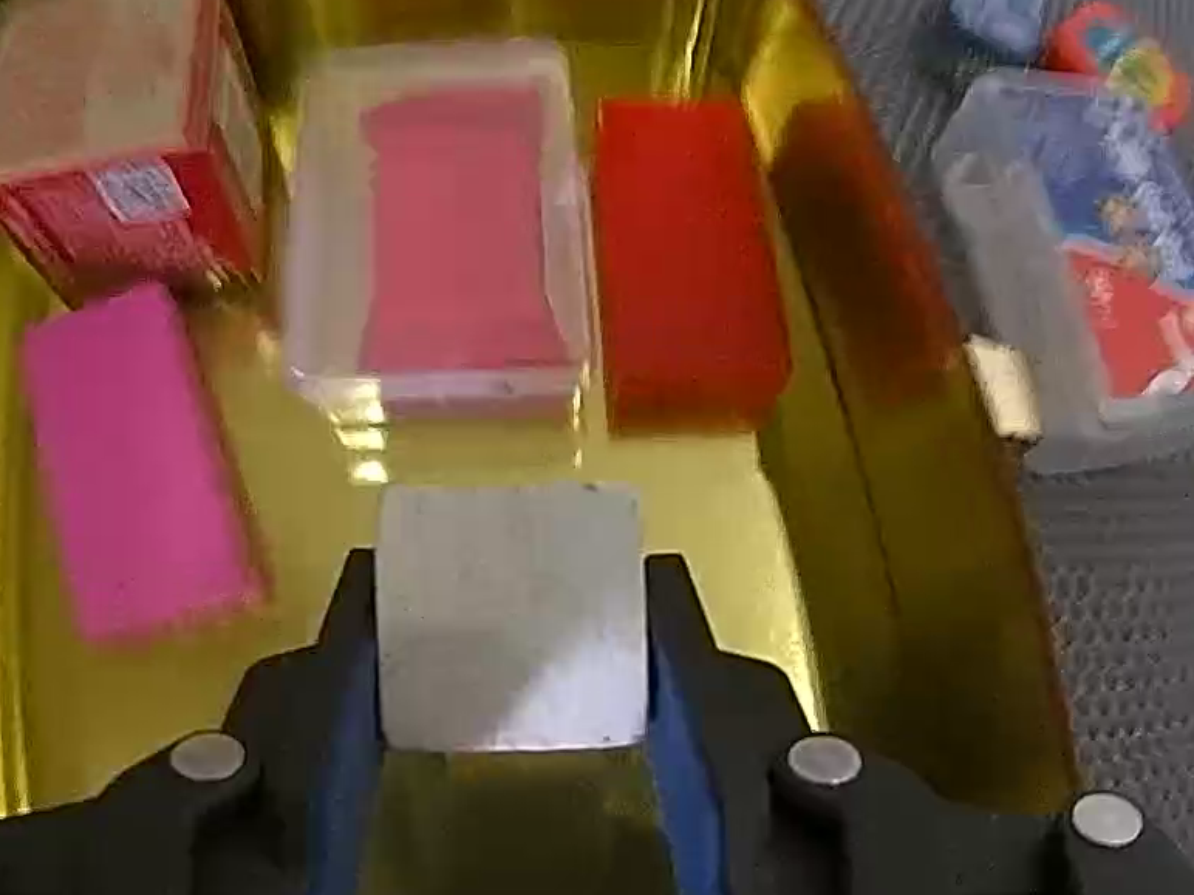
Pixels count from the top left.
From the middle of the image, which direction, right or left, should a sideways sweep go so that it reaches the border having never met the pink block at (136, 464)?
Right.

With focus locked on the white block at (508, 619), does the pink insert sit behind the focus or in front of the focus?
Behind the focus.

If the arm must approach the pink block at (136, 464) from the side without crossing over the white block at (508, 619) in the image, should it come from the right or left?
Left.

